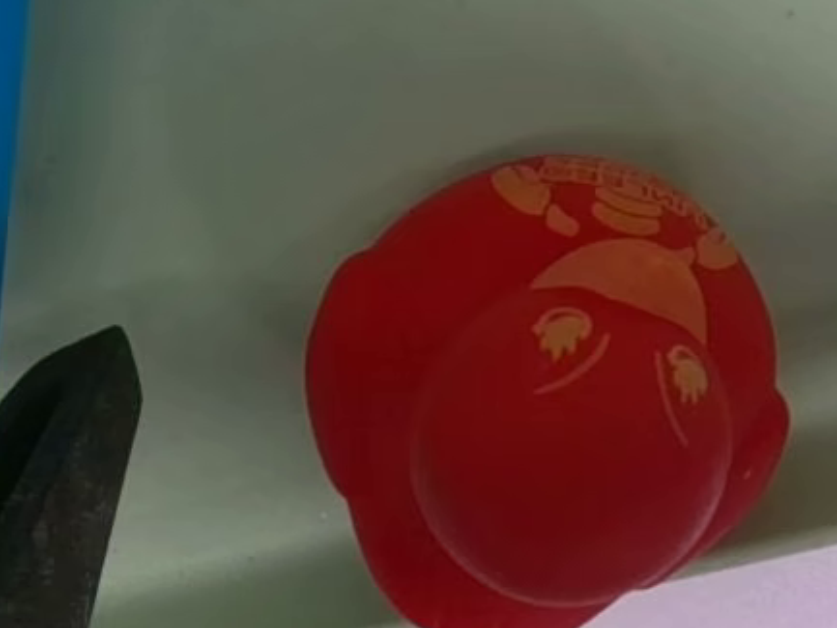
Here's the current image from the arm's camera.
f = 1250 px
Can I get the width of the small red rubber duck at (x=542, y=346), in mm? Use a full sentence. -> The physical width of the small red rubber duck at (x=542, y=346) comes out to 43 mm.
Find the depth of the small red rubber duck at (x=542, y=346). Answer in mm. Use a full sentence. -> The depth of the small red rubber duck at (x=542, y=346) is 99 mm.
